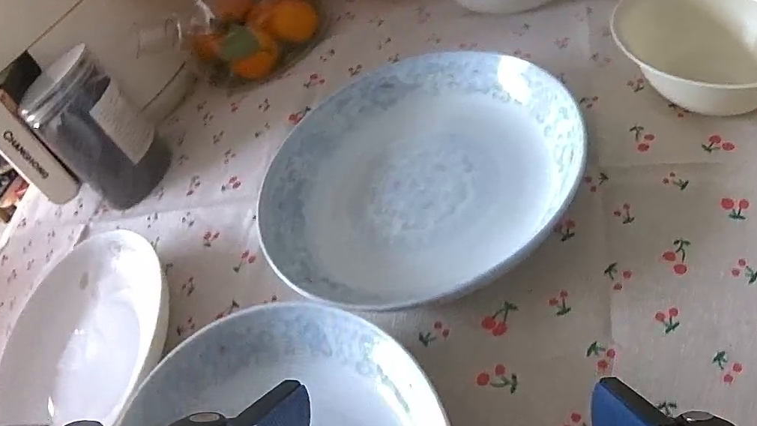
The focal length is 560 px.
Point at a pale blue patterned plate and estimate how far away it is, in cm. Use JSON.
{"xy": [426, 178], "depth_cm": 29.5}
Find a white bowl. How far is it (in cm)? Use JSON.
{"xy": [718, 46], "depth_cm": 29.5}
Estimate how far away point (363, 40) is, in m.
0.404
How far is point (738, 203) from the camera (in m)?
0.240
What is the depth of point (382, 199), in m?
0.296
